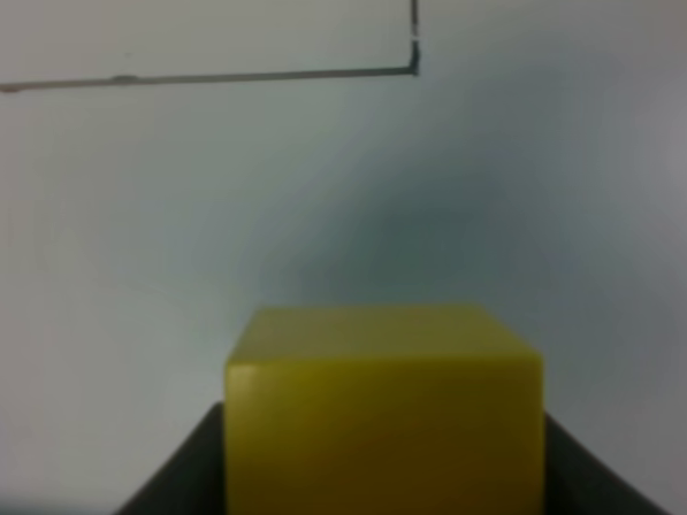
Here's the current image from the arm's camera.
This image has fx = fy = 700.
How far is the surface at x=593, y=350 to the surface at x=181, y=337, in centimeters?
13.9cm.
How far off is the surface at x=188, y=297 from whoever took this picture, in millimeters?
240mm.
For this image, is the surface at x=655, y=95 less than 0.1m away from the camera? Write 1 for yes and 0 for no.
0
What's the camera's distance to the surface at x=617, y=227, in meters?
0.235m.
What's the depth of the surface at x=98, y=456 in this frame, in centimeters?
9.7cm.
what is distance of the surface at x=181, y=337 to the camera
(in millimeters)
241mm.
